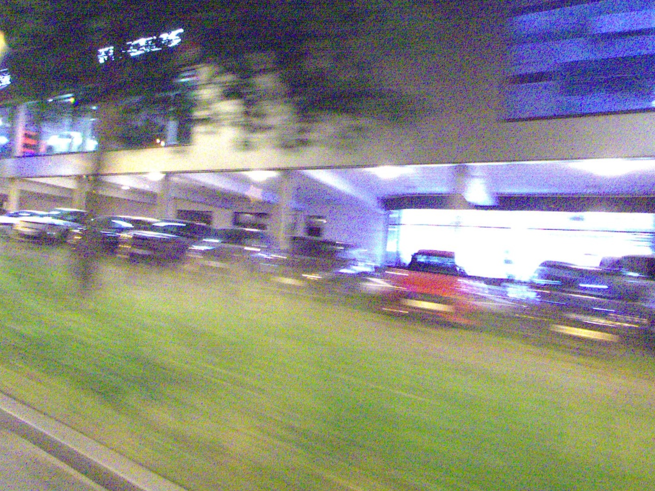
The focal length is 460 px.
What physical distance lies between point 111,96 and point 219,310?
2.84 meters

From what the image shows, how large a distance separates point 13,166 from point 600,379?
90.5 feet

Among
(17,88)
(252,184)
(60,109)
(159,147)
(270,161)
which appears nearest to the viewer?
(17,88)

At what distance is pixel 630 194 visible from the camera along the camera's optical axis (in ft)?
59.8

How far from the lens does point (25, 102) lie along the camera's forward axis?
7.78 m

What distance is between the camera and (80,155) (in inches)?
830

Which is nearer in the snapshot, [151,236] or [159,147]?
[151,236]

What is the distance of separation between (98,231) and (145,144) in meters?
3.79

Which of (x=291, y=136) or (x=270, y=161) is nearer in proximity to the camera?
(x=291, y=136)

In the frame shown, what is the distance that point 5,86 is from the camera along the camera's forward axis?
20.7ft

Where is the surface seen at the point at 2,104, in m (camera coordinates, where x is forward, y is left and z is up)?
(6.38, 4.60, 1.92)

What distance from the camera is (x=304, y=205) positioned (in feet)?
98.8

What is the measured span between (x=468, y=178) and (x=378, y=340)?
297 inches

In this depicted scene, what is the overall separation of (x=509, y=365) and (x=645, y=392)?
1.59 metres

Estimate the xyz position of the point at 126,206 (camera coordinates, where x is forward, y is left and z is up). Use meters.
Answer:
(36.99, 16.39, 3.08)

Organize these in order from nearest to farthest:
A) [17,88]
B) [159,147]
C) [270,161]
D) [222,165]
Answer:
1. [17,88]
2. [270,161]
3. [222,165]
4. [159,147]

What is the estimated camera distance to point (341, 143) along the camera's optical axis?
23.1 ft

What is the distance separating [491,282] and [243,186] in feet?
42.0

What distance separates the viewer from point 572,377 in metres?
6.19

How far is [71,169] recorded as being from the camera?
21411 mm

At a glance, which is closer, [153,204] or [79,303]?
[79,303]

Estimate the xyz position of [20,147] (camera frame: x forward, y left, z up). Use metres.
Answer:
(24.42, 16.67, 5.11)

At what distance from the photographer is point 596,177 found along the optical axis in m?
15.7
